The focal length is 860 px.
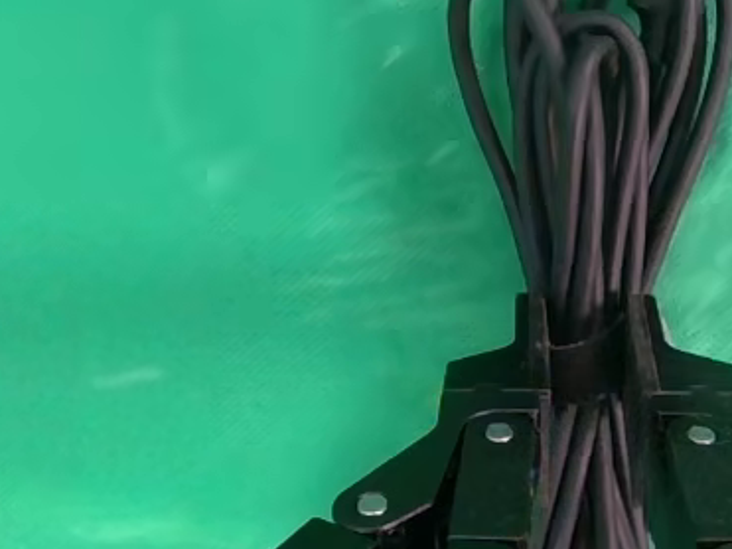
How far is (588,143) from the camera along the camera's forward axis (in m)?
0.148

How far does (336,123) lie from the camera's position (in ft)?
0.638

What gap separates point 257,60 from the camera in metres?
0.198

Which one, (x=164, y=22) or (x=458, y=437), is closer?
(x=458, y=437)

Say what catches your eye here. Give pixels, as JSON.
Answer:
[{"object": "data cable", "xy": [590, 123]}]

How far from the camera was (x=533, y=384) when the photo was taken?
136 mm

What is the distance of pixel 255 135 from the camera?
0.660 ft

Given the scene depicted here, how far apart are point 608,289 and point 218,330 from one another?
0.327ft

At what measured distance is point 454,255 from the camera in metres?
0.192

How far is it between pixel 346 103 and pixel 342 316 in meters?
0.048

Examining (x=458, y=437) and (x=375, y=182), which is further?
(x=375, y=182)

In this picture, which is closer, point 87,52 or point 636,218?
point 636,218

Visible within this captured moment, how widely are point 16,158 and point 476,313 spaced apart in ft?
0.375

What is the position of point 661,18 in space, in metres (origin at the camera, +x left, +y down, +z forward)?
(-0.054, -0.047, 0.151)

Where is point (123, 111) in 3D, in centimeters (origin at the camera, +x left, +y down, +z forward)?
(5.3, -3.7, 21.0)

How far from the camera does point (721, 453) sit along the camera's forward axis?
0.109 m

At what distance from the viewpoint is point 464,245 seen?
0.191 m

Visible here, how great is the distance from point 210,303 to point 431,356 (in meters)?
0.054
